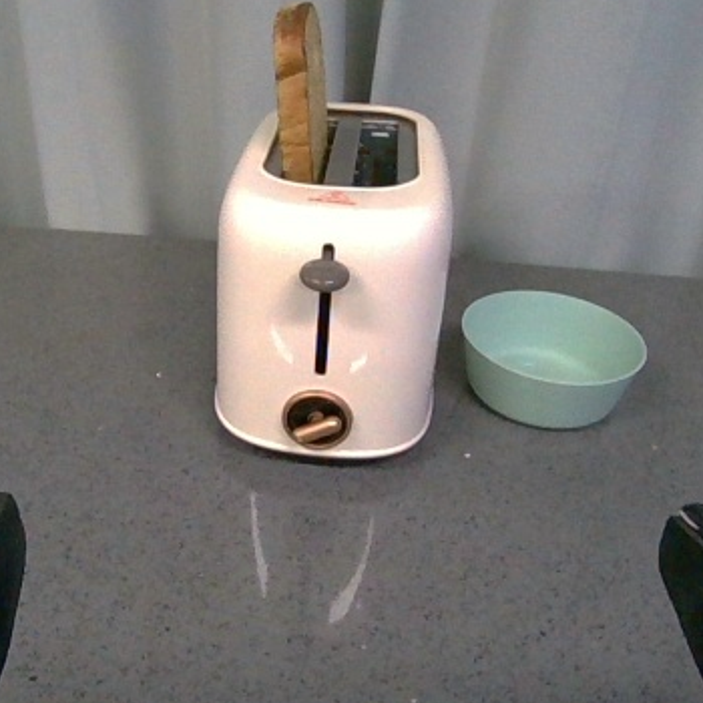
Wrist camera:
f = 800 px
Prompt: Estimate how much forward motion is left before the fingertips come level with the white toaster seen at <334, 266>.
1) 56.6 cm 2) 28.0 cm
Response: 2)

Prompt: If the jaws kept going straight ahead, would they pass within 3.8 cm of the white toaster seen at <334, 266>?
1) Yes 2) No
Response: 2)

